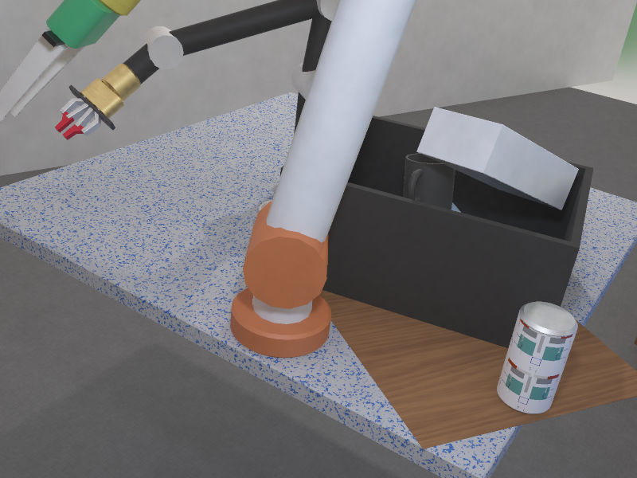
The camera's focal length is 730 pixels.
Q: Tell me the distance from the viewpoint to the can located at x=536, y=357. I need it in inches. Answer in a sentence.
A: The camera depth at the can located at x=536, y=357 is 32 inches.
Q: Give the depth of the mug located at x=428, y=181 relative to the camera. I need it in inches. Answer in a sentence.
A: The mug located at x=428, y=181 sits 42 inches from the camera.
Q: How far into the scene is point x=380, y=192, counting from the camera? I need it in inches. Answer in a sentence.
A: Looking through the camera, point x=380, y=192 is about 38 inches away.
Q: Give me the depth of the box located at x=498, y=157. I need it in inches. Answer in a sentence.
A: The camera's distance to the box located at x=498, y=157 comes out to 37 inches.
